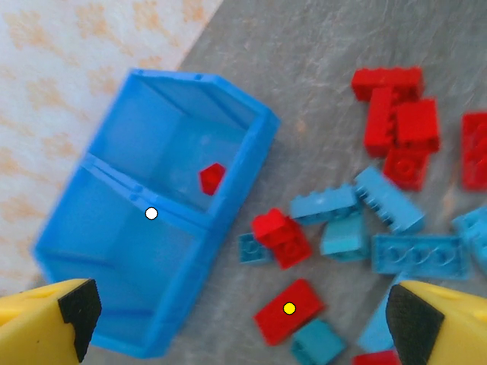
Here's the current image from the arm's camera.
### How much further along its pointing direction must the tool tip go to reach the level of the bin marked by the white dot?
0.190 m

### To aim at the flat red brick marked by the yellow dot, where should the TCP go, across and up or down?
right: 0.044 m; down: 0.156 m

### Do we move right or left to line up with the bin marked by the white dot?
left

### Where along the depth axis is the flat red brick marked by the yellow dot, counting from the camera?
0.281 m

